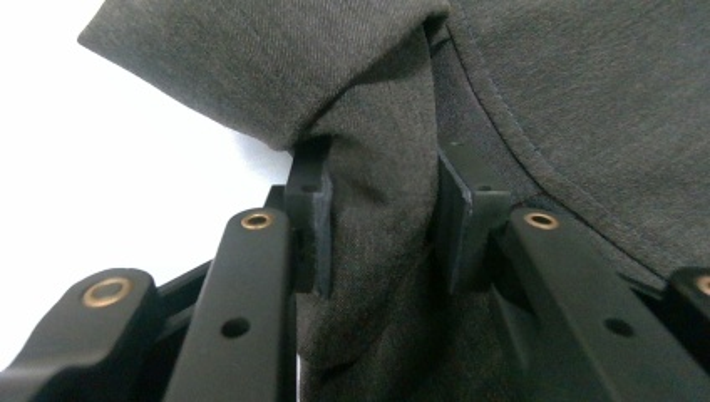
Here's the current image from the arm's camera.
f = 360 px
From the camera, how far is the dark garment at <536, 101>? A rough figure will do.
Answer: 5 inches
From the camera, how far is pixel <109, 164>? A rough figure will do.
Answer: 5 inches
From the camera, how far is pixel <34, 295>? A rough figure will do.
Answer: 5 inches
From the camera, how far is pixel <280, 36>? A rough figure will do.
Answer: 3 inches
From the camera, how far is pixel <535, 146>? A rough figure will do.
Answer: 5 inches
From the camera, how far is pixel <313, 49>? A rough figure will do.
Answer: 3 inches
